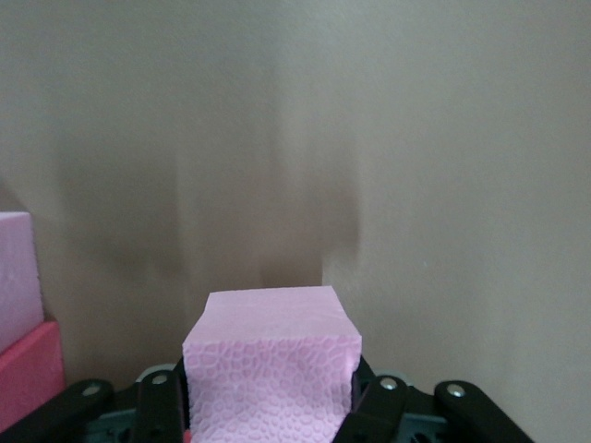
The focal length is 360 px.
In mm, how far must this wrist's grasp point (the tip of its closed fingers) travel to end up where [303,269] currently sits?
50

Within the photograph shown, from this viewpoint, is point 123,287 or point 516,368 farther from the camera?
point 516,368

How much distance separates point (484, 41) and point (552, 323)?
0.538 feet

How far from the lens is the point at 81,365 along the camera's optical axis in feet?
0.65

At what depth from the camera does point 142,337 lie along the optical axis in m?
0.20

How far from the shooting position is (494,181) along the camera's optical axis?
0.624ft

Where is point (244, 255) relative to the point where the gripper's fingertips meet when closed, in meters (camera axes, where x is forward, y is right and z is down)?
(0.025, -0.018, -0.046)

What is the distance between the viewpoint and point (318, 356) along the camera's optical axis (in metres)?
0.12

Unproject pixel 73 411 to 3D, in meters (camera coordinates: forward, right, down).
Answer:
(0.097, -0.061, 0.051)

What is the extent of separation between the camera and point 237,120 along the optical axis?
17.6cm

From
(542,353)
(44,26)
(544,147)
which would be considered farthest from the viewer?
(542,353)

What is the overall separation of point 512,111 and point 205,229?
6.68 inches

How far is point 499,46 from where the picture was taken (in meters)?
0.18

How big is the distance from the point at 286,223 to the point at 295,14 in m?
0.10

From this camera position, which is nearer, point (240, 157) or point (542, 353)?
point (240, 157)

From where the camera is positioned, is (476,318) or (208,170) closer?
(208,170)

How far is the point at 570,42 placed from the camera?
178mm

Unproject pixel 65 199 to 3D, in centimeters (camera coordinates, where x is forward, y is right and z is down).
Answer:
(17.8, -11.7, -1.3)

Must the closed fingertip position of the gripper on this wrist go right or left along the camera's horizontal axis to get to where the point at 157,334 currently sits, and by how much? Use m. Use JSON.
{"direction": "left", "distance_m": 0.067}

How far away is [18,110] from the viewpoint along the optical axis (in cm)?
16.8

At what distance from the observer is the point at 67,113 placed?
0.17 meters

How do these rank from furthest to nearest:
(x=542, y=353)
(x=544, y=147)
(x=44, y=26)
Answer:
(x=542, y=353) > (x=544, y=147) > (x=44, y=26)

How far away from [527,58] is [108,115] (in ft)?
0.69

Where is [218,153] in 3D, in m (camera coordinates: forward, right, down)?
(0.178, -0.040, -0.036)

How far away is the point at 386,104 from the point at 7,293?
7.94 inches

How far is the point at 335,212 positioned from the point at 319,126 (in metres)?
0.04

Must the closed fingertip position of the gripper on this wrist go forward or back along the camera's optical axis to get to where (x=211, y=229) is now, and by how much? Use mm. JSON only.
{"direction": "forward", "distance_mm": 21}
